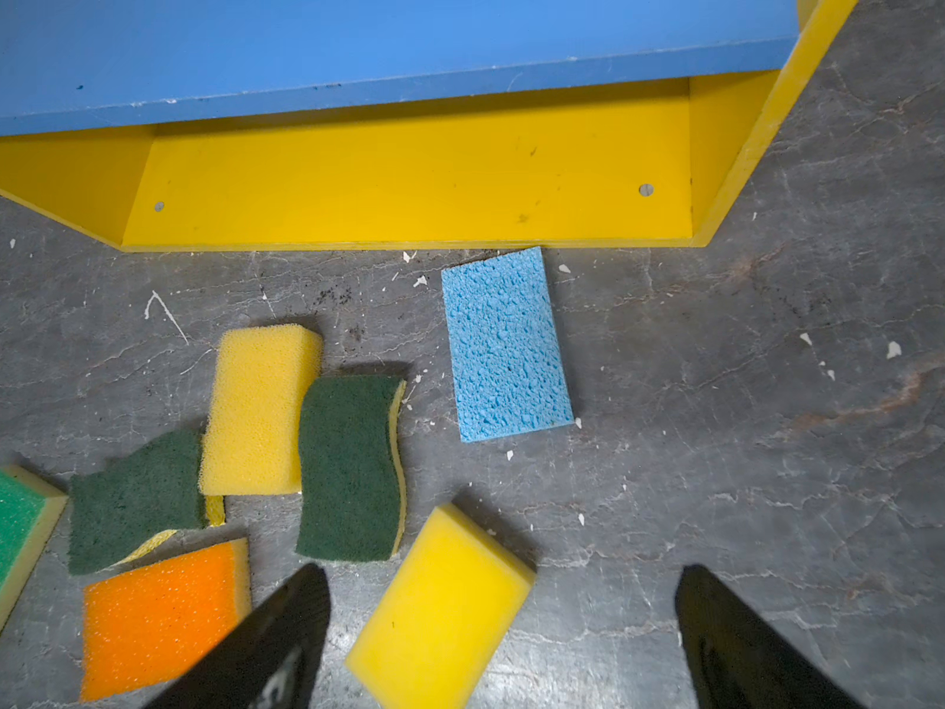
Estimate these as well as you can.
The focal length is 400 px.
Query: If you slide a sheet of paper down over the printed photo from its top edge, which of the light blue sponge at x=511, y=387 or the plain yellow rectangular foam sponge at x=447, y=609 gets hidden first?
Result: the light blue sponge
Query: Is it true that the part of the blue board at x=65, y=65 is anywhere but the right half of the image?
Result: yes
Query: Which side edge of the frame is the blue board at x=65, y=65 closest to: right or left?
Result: left
